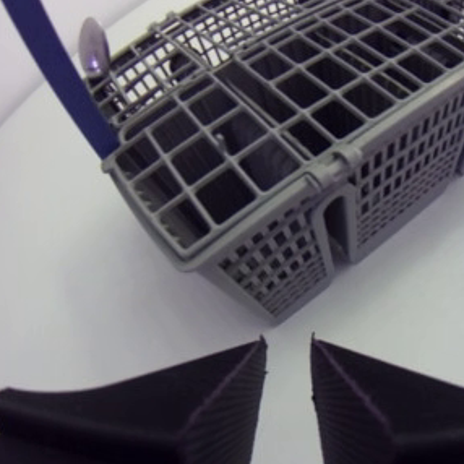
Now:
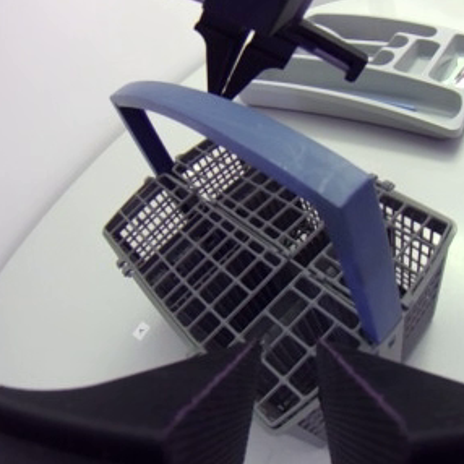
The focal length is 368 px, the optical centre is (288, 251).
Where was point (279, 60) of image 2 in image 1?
out of view
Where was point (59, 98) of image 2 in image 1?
out of view
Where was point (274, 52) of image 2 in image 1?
out of view
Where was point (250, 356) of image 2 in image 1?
on the gripper
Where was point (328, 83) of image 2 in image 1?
out of view
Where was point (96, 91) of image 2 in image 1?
out of view
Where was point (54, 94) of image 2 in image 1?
out of view
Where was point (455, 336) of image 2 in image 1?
out of view
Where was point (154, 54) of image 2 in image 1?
out of view
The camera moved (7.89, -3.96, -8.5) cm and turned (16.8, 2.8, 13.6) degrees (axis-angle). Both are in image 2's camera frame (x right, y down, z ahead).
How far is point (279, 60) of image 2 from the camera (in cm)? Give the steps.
Match in image 1: out of view, so can't triangulate
Depth by eye ≈ 22.6 cm
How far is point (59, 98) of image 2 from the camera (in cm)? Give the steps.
Match in image 1: out of view, so can't triangulate
Depth by eye ≈ 51.1 cm
